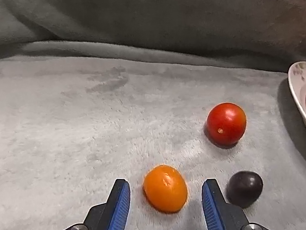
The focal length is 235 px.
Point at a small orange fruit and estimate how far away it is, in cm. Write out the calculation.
Location: (165, 187)
Edge pixels: (151, 169), (179, 211)
Apparent span = sqrt((179 - 151)**2 + (211 - 169)**2) = 50 px
True span ~ 3.0 cm
Distance = focal length * true span / apparent span = 235 * 3.0 / 50 = 14.1 cm
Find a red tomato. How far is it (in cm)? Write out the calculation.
Location: (225, 124)
Edge pixels: (218, 146), (233, 103)
Apparent span = sqrt((233 - 218)**2 + (146 - 103)**2) = 46 px
True span ~ 3.4 cm
Distance = focal length * true span / apparent span = 235 * 3.4 / 46 = 17.4 cm
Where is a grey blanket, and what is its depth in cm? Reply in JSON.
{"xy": [18, 119], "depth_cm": 15.3}
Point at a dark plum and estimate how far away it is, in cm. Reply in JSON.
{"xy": [244, 187], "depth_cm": 14.1}
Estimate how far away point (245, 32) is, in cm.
22.4
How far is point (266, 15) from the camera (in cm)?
20.7
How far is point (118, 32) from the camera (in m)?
0.22
